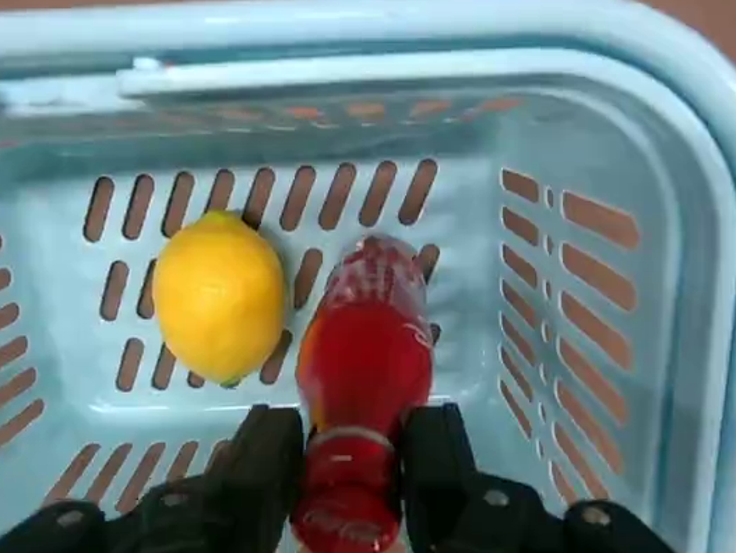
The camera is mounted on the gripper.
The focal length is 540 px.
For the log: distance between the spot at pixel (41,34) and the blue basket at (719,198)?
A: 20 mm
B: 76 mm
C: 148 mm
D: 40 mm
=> C
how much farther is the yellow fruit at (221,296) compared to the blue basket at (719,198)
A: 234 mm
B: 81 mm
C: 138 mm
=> C
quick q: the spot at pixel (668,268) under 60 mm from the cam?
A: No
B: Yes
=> A
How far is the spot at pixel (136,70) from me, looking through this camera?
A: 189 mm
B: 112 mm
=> B
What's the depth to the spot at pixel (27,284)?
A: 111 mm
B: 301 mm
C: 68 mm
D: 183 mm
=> B
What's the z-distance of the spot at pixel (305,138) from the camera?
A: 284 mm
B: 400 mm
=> A
